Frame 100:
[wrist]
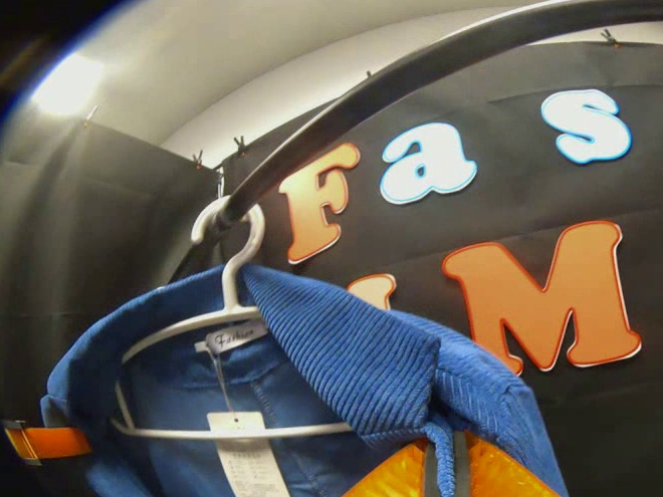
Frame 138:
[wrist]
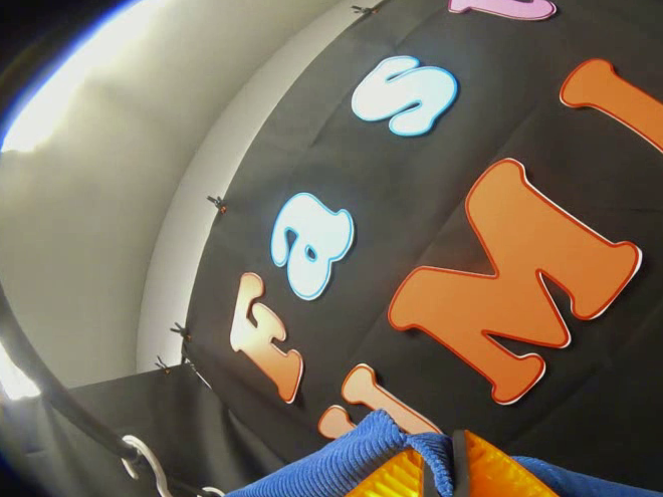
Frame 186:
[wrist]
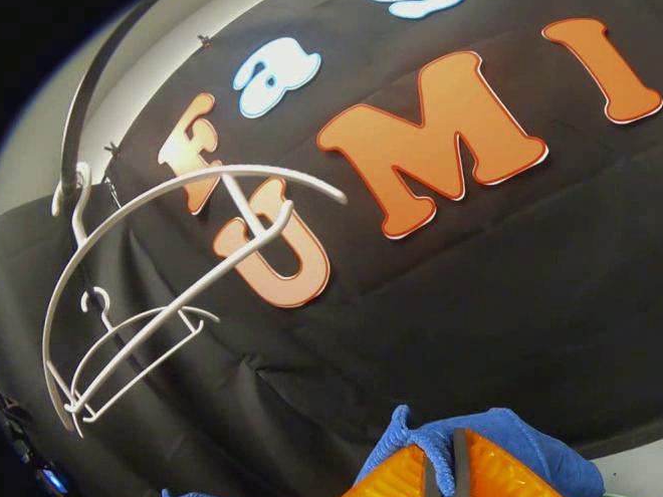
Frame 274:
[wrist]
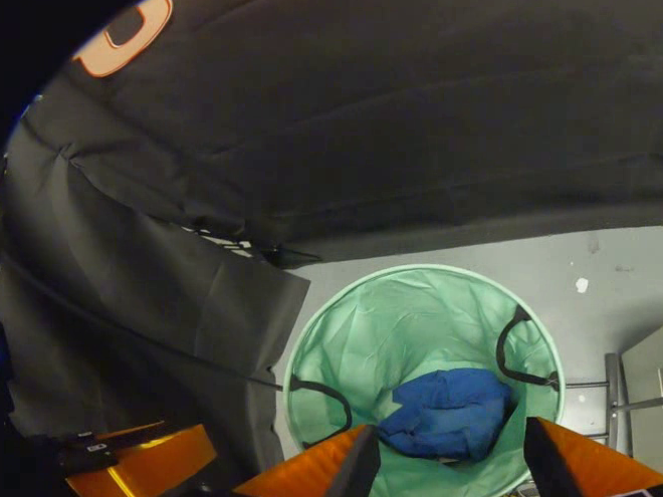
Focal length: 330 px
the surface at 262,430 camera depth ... 0.807 m.
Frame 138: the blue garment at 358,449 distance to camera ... 0.115 m.
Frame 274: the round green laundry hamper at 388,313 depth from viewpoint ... 0.533 m.
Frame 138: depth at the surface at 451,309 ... 0.491 m.
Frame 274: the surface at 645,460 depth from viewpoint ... 0.279 m.
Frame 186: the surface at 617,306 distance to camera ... 0.469 m.
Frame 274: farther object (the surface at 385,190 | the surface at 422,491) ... The surface at 385,190.
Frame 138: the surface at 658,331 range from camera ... 0.273 m.
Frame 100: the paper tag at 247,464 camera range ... 0.188 m.
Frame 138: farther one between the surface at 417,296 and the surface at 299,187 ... The surface at 299,187.
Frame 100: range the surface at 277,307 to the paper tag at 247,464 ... 0.144 m.
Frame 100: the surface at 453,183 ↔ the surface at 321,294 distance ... 0.603 m.
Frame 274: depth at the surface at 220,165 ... 0.761 m.
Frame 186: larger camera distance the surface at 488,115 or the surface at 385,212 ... The surface at 385,212.
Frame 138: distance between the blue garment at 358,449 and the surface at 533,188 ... 0.474 m.
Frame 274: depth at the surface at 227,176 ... 0.799 m.
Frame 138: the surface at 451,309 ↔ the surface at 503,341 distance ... 0.106 m.
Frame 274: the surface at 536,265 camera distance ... 0.895 m.
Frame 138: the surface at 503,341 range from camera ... 0.429 m.
